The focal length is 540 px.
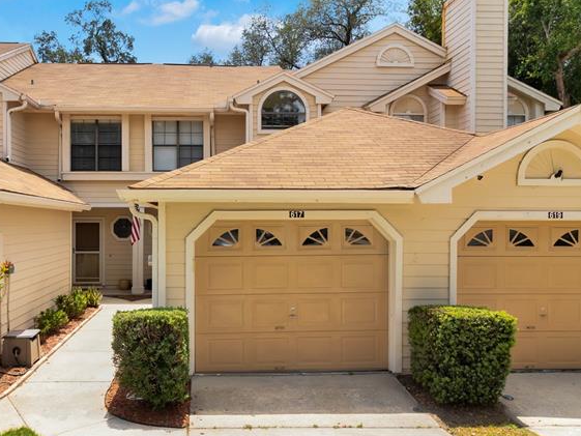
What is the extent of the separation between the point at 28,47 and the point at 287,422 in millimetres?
17715

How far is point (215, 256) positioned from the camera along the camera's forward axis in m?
8.40

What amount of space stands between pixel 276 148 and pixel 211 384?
13.5 ft

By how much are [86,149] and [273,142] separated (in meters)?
8.96

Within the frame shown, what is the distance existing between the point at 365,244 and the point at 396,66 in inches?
402

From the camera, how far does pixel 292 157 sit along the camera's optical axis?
30.4 ft

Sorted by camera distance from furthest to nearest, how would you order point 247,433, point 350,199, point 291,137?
1. point 291,137
2. point 350,199
3. point 247,433

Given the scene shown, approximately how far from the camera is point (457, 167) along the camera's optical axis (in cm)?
814

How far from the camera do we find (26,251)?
34.4ft

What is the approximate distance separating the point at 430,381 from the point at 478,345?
0.86 m

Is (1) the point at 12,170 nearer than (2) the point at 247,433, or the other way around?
(2) the point at 247,433

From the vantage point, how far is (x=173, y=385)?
21.8ft

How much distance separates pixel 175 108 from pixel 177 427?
38.0 ft

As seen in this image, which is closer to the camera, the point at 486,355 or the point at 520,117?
the point at 486,355

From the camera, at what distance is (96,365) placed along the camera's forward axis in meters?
8.81

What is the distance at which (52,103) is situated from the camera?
50.9 feet

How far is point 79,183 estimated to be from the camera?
52.9 ft

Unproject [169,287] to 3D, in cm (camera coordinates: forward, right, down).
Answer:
(806, -186, 106)

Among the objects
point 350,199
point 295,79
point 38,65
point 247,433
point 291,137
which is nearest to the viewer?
point 247,433

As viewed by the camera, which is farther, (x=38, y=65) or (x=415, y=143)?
(x=38, y=65)

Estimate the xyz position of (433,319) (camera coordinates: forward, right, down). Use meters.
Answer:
(7.65, 1.91, 1.39)

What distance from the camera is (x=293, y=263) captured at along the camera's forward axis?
862cm

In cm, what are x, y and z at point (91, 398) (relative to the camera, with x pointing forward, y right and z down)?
(720, -278, 252)
